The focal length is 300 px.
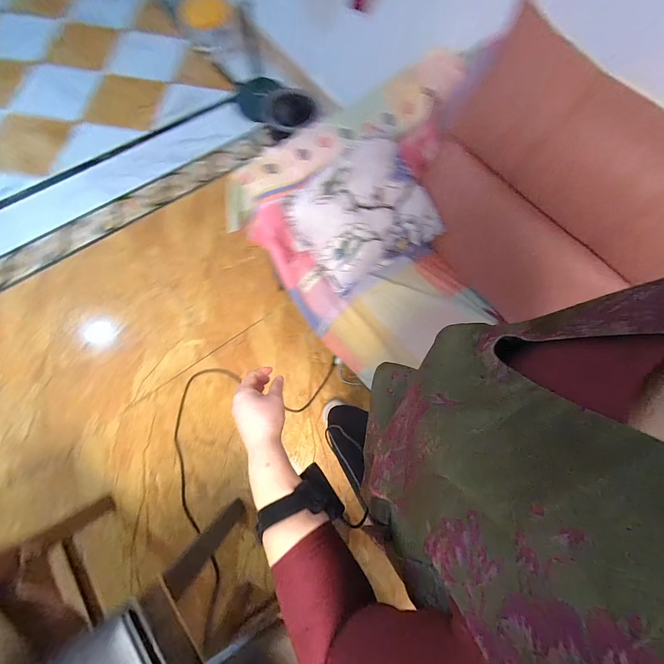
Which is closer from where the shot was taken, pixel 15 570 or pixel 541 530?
pixel 541 530

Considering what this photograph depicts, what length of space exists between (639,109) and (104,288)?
1911mm

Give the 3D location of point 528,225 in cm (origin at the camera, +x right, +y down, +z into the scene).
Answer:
(58.6, -31.6, 89.9)

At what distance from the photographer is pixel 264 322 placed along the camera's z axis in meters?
1.407

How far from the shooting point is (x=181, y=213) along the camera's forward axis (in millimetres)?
1516

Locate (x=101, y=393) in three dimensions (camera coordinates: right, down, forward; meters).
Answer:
(-1.053, 0.281, 1.377)

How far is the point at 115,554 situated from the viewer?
1097 mm

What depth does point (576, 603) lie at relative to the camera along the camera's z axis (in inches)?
4.38

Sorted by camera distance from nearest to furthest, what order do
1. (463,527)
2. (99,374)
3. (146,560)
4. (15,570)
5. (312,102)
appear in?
(463,527) < (15,570) < (146,560) < (99,374) < (312,102)

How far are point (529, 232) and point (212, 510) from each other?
1498 millimetres

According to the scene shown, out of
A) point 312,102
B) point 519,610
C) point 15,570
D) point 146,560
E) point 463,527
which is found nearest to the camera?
point 519,610

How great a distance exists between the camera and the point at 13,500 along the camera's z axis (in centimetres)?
122.9

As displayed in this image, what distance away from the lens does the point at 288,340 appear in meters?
1.382

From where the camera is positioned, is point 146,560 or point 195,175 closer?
point 146,560

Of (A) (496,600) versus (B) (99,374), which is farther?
(B) (99,374)

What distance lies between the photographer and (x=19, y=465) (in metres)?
1.261

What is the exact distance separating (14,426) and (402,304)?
1679 millimetres

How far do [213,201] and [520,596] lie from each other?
1626mm

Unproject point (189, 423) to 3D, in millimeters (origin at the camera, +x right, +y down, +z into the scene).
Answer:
(-599, 385, 1272)

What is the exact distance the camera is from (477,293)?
107.7cm

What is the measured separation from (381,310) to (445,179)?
1.545 ft

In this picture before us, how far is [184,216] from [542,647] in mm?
1762

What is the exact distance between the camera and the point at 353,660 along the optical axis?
0.232m
